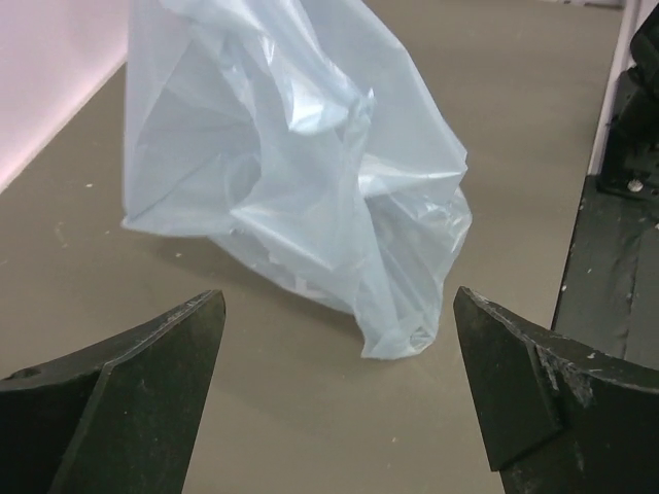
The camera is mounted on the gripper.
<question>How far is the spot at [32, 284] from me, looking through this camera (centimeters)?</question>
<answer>approx. 47.0 centimeters</answer>
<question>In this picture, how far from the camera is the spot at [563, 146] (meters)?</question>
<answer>approx. 0.480 meters</answer>
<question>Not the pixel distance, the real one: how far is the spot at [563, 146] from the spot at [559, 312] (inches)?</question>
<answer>approx. 8.4 inches</answer>
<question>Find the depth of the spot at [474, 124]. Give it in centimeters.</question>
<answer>approx. 51.0 centimeters</answer>
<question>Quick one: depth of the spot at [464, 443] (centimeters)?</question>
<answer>approx. 34.8 centimeters</answer>
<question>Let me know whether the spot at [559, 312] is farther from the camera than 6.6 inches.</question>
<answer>yes</answer>
